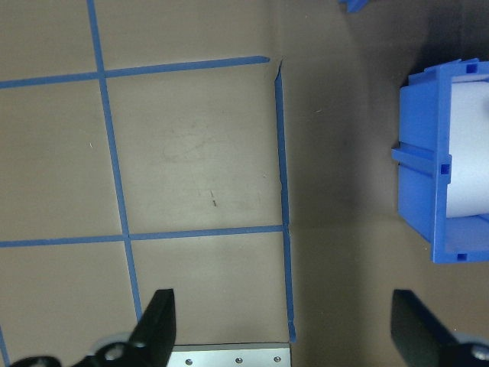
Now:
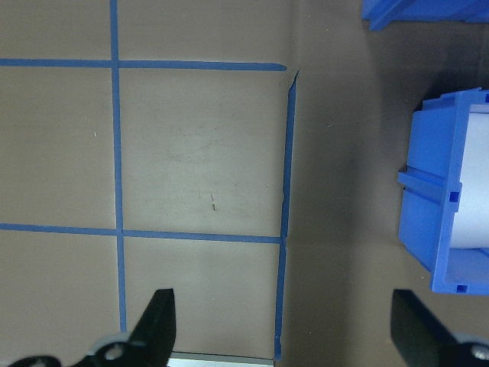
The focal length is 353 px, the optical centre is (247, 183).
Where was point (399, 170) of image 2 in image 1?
[393, 147]
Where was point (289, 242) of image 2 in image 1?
[292, 229]
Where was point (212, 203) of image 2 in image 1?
[213, 199]
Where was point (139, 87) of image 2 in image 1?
[128, 94]
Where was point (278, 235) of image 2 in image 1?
[280, 223]
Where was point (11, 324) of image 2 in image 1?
[34, 336]
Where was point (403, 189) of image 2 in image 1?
[398, 166]
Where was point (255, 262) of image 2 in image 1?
[261, 252]
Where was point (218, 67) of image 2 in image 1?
[202, 66]
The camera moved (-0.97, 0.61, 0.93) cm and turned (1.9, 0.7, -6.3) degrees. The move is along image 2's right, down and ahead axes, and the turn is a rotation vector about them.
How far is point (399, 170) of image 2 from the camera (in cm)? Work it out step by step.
In image 1: (393, 147)
Lens distortion: small
With the camera's turn undone = (393, 147) rotated by (-1.9, -0.7, 6.3) degrees = (390, 175)
Shift in x = 390 − 399 = -9 px, too small to triangulate
Depth ≈ 47.5 cm
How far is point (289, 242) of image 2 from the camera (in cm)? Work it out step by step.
In image 1: (292, 229)
Lens distortion: small
With the camera's turn undone = (292, 229) rotated by (-1.9, -0.7, 6.3) degrees = (282, 245)
Shift in x = 282 − 289 = -7 px, too small to triangulate
Depth ≈ 50.2 cm
